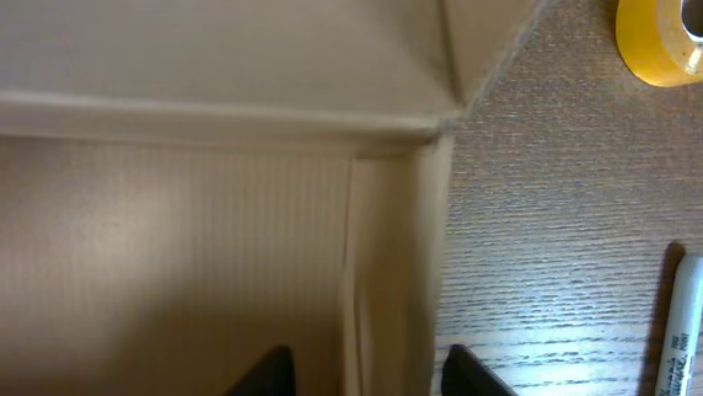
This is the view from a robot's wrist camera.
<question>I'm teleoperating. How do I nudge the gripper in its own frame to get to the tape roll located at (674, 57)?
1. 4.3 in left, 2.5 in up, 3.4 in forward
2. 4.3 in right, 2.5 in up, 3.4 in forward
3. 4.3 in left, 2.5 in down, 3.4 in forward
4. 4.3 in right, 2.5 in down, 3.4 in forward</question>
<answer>2</answer>
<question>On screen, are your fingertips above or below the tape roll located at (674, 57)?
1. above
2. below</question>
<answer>2</answer>
